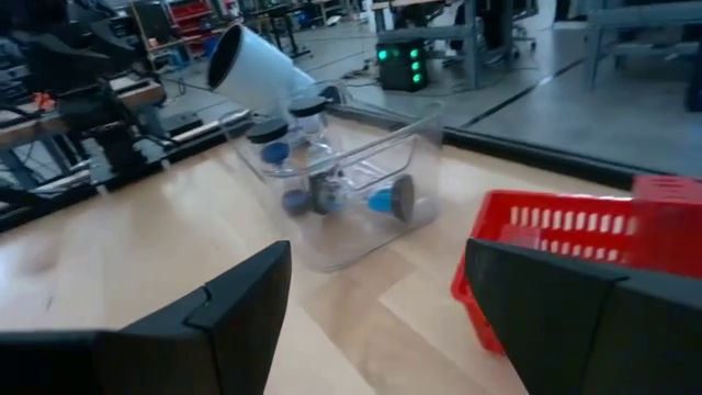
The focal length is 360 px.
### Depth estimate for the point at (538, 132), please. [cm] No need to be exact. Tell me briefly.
Seen from the camera, the point at (538, 132) lies at a depth of 230 centimetres.

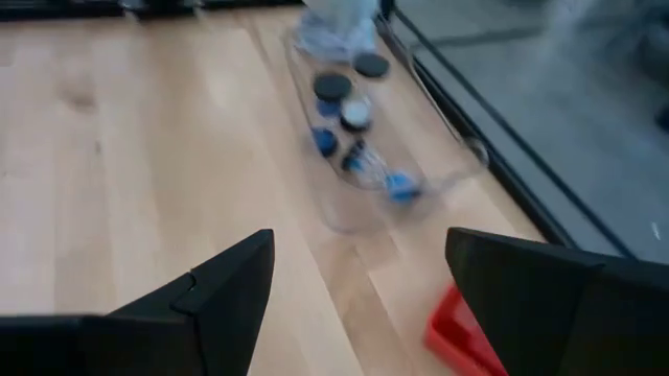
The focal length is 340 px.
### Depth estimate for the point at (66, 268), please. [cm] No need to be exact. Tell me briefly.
Seen from the camera, the point at (66, 268) lies at a depth of 32 centimetres.

